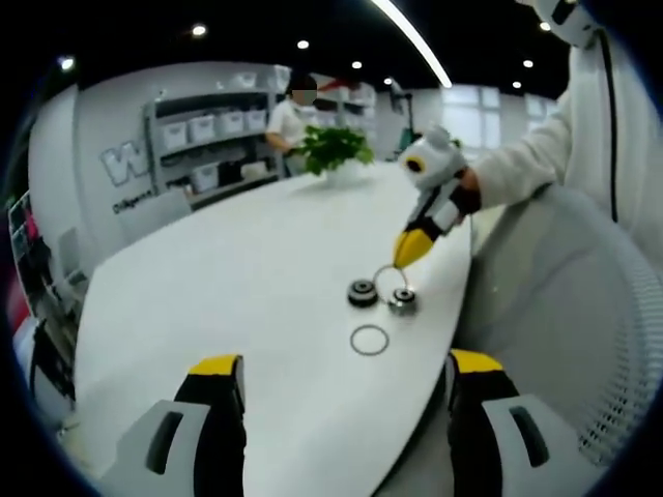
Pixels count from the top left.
The depth of pixel (355, 123) is 3.50 m.
Relative to pixel (150, 244), pixel (344, 87) is further back by 2.20 m.
From where the picture was taken, pixel (490, 285) is about 0.29 m away.
The depth of pixel (330, 108) is 3.07 m.
Straight-line distance, pixel (197, 142) to pixel (344, 87): 2.54 m.
Pixel (490, 285) and pixel (355, 123) sit about 4.02 m from each other.
Between pixel (313, 386) and pixel (150, 244), the distance is 0.90 m.
Of pixel (197, 142) and pixel (313, 386), the camera is closer to pixel (313, 386).
